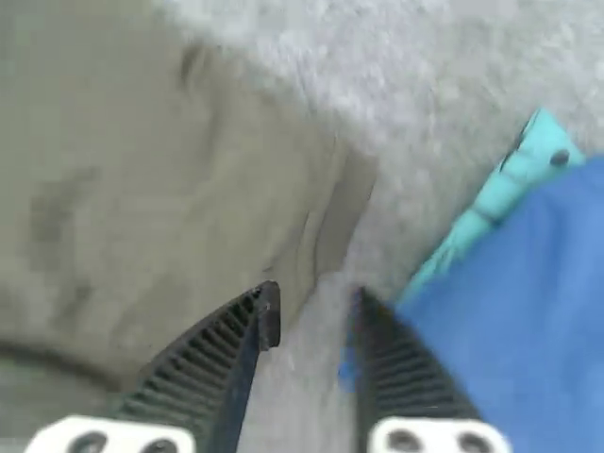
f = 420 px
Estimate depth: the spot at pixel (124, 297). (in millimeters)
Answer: roughly 190 millimetres
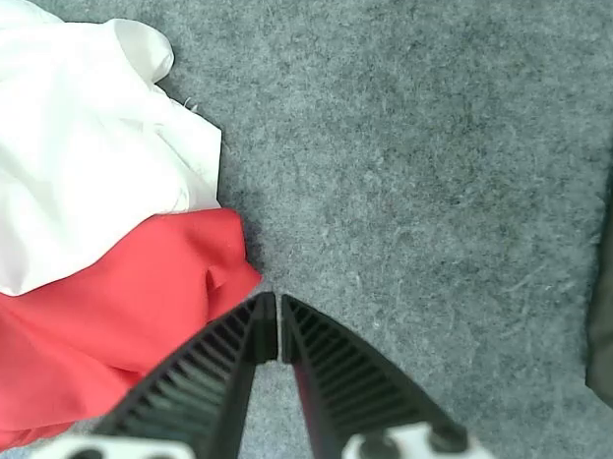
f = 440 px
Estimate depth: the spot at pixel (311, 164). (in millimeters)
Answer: roughly 251 millimetres
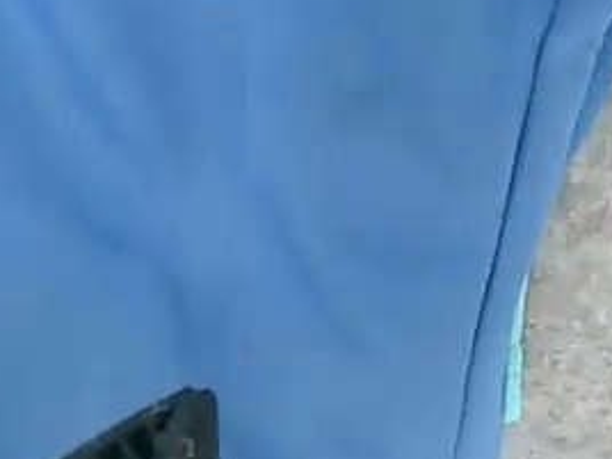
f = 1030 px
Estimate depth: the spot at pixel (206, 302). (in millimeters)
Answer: roughly 189 millimetres
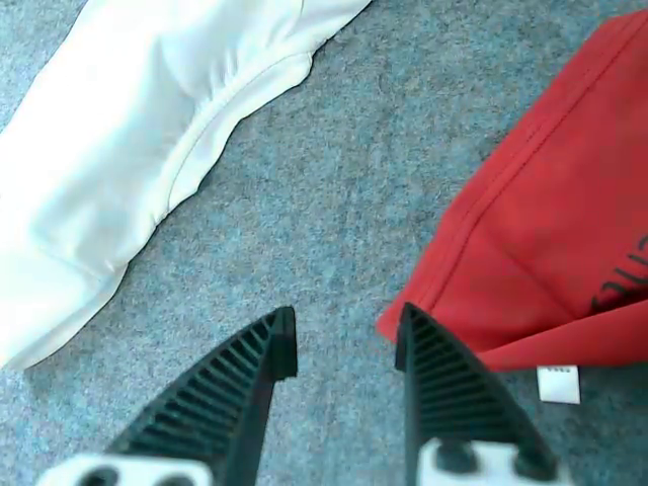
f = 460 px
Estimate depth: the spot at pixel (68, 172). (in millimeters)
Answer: roughly 253 millimetres
